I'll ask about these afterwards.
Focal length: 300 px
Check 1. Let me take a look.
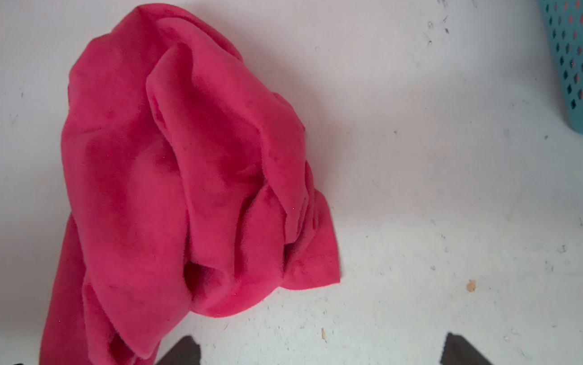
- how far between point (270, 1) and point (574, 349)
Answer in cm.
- ~36.5 cm
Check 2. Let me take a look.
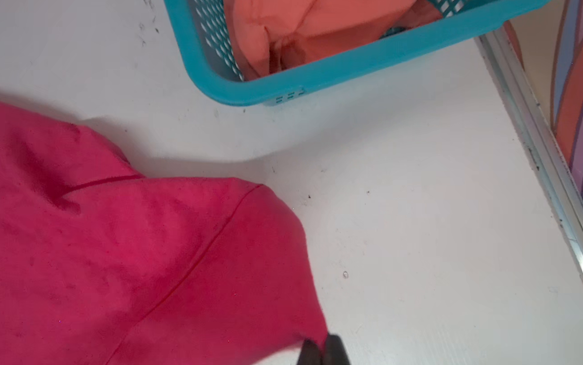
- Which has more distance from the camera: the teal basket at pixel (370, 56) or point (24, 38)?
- Point (24, 38) is farther.
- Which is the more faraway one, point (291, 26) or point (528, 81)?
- Point (528, 81) sits farther back.
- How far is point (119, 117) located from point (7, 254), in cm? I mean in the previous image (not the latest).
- Around 22.4 cm.
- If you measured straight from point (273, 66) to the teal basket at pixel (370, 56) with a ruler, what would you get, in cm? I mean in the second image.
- Straight line: 9.1 cm.
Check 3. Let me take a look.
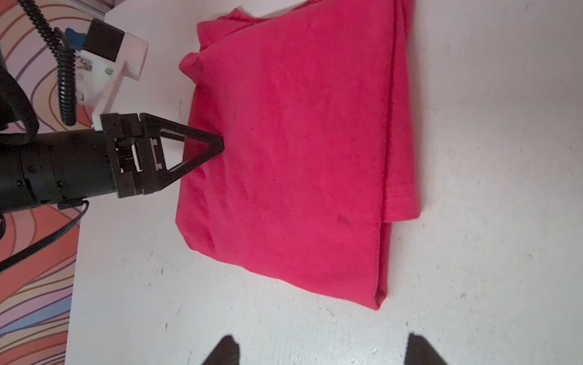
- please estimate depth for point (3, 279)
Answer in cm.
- About 59.4 cm.
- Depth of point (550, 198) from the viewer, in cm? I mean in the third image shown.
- Maybe 15.6 cm.
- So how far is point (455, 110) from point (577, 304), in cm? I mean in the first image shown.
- Looks like 14.7 cm.
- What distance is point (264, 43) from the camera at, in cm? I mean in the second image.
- Estimated at 21.7 cm.
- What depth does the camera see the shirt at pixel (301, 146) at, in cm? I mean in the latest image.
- It's roughly 25.3 cm from the lens.
